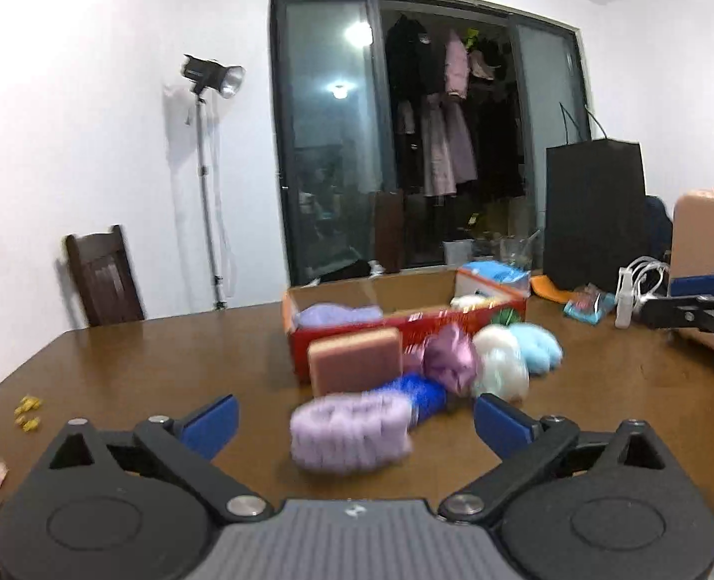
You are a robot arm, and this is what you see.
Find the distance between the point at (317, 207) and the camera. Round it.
2.19 meters
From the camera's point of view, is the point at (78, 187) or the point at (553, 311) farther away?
the point at (78, 187)
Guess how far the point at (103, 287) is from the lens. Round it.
0.90 meters
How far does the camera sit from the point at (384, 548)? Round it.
0.05 meters
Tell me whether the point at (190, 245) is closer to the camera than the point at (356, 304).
nope
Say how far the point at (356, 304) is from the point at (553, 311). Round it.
0.37 meters
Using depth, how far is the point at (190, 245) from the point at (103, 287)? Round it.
1.06 meters
